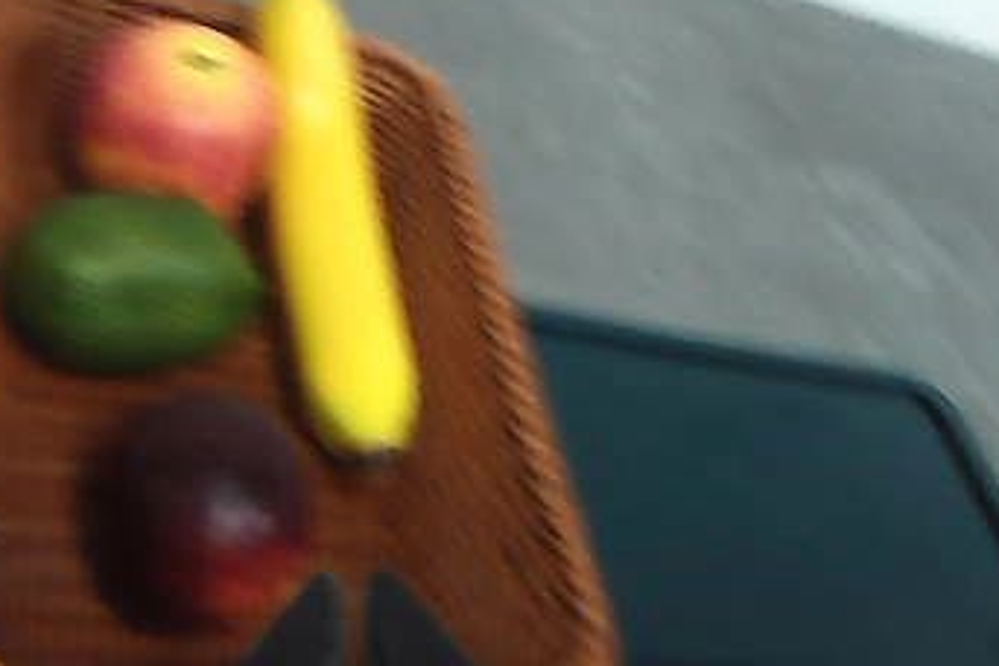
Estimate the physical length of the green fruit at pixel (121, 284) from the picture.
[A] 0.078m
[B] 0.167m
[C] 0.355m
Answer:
A
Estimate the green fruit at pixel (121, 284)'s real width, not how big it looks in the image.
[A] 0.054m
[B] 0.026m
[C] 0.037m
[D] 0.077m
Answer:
A
